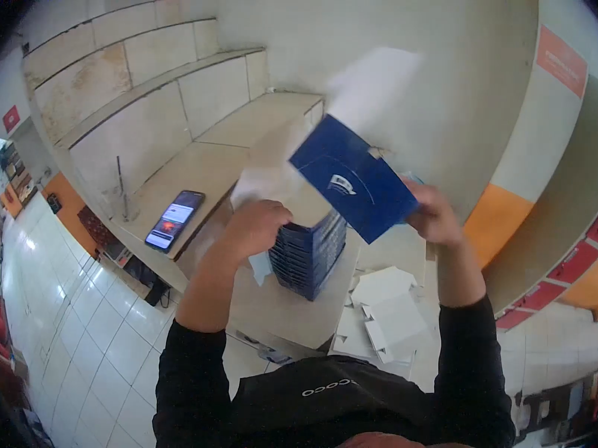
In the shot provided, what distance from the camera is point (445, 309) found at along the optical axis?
0.31 meters

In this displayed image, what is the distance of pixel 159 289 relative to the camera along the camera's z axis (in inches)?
53.09

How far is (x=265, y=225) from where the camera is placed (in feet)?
1.08

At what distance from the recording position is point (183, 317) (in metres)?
0.30

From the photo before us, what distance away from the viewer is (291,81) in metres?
0.94

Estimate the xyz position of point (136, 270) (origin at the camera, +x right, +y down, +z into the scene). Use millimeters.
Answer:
(-1240, 351, 1406)

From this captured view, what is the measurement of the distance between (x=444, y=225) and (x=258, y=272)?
0.39m

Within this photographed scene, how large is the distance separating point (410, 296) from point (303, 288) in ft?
1.61

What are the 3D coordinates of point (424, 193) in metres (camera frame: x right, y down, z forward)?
(0.153, -0.037, 0.250)

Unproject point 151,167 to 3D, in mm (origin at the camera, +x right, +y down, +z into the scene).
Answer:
(-453, -170, 584)

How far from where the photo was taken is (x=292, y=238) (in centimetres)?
42.0

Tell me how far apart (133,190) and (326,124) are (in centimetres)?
59.9

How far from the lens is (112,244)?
144.1 cm

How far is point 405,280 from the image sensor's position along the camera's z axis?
81.2cm

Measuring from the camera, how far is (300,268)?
47.1 cm
